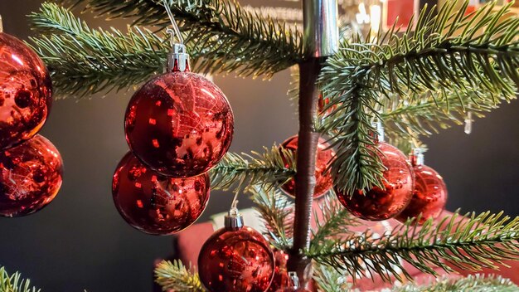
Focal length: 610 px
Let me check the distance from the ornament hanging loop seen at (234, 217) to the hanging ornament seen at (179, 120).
5.0 in

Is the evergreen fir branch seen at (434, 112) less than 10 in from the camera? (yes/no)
no

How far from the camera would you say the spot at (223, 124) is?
14.2 in

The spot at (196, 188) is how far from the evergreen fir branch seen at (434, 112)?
8.6 in

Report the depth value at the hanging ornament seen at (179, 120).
13.7 in

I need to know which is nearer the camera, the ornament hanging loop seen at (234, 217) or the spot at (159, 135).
the spot at (159, 135)

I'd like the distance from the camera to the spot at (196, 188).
16.0 in

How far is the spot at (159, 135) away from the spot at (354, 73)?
5.0 in

